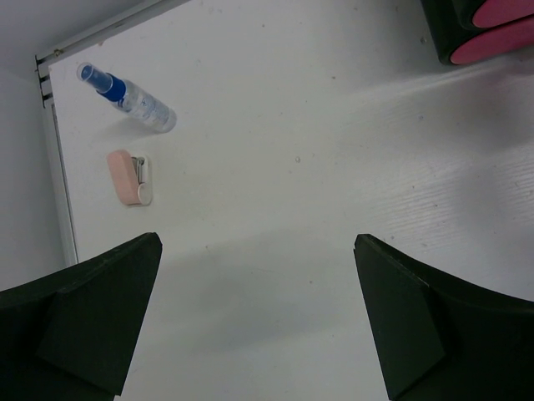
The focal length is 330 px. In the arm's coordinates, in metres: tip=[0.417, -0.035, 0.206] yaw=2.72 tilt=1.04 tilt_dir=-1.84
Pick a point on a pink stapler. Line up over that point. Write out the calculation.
Pink stapler: at (130, 170)
Going straight down, the gripper lands at: (313, 244)
Error right in the picture ≈ -0.197 m
Error up in the picture ≈ 0.083 m
Picture right, in the arm's axes = (cos(yaw), sin(yaw)) = (cos(2.72), sin(2.72)) = (-0.912, 0.409)
Picture up, in the arm's axes = (-sin(yaw), cos(yaw)) = (-0.409, -0.912)
Move = error right × picture right + error up × picture up = -0.197 × (-0.912, 0.409) + 0.083 × (-0.409, -0.912) = (0.146, -0.156) m
Goal = tip + move = (0.417, -0.035) + (0.146, -0.156) = (0.563, -0.191) m
Distance to move = √(0.146² + (-0.156)²) = 0.214 m
Lined up already (within 0.02 m)? 0.214 ≥ 0.02, so no
